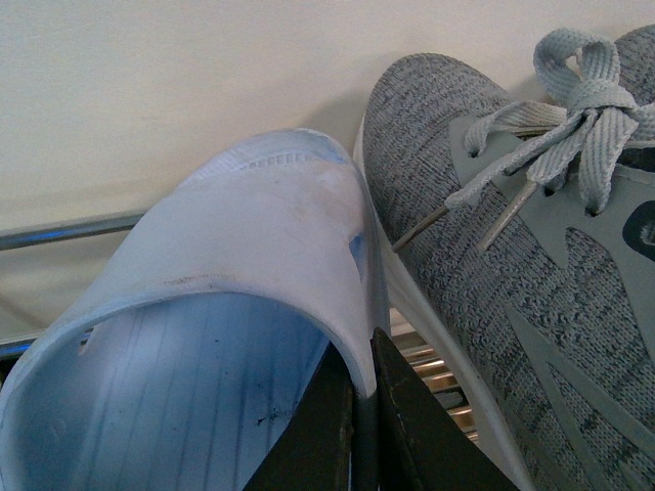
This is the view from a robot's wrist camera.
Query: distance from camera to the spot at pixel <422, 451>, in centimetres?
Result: Around 6.2 centimetres
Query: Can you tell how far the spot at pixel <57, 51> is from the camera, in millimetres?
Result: Around 168 millimetres
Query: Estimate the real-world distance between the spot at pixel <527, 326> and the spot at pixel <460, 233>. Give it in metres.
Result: Around 0.034 metres
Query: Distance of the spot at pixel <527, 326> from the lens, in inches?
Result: Around 4.0 inches
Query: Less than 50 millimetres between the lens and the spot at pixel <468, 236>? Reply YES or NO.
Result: NO
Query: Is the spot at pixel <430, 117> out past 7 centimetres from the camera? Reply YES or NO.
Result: YES
